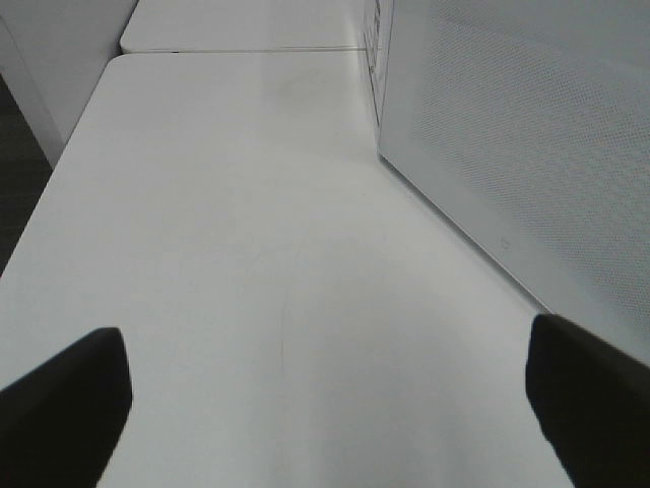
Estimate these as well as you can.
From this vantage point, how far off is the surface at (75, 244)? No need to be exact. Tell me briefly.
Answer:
Seen from the camera, the surface at (75, 244) lies at a depth of 0.47 m.
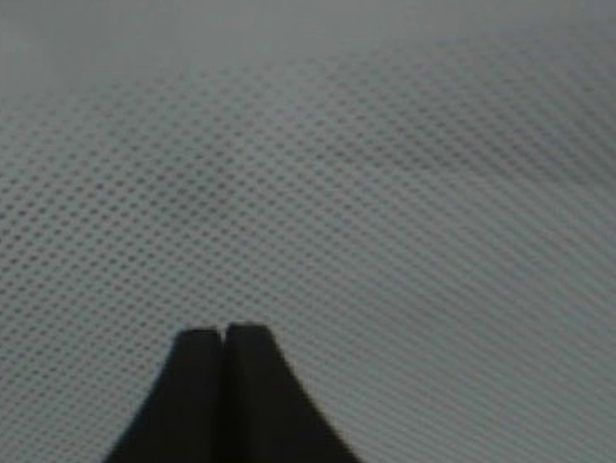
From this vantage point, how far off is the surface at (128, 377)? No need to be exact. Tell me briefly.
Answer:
Seen from the camera, the surface at (128, 377) lies at a depth of 0.22 m.
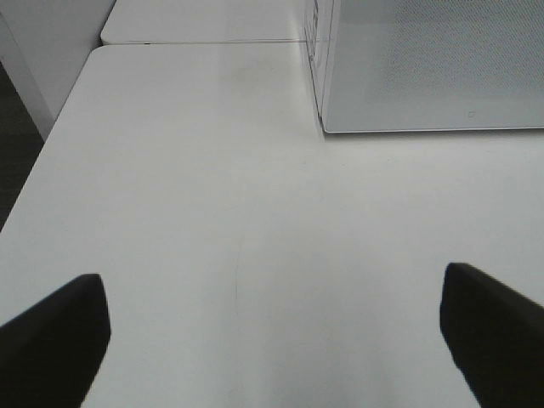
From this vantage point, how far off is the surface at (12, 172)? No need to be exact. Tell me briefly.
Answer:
Seen from the camera, the surface at (12, 172) lies at a depth of 1.48 m.
